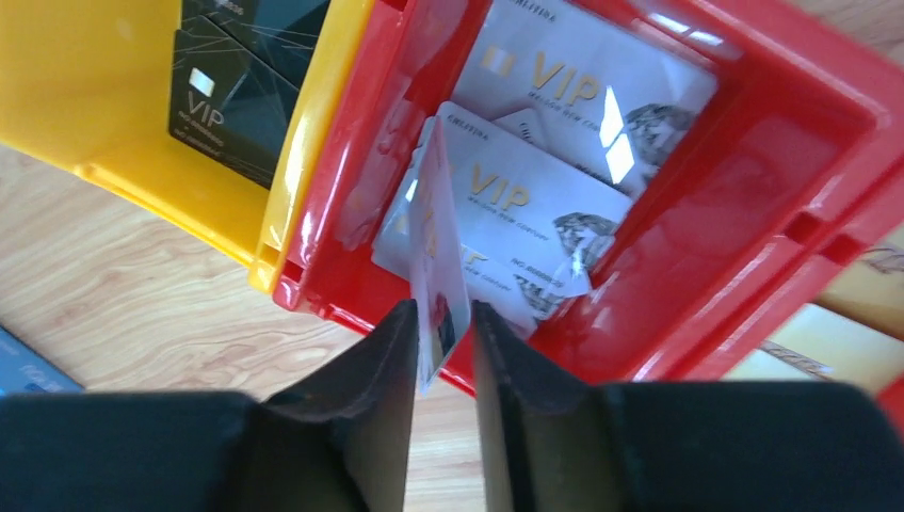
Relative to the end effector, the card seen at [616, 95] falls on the right.
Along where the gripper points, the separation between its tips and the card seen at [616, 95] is 0.07 m.
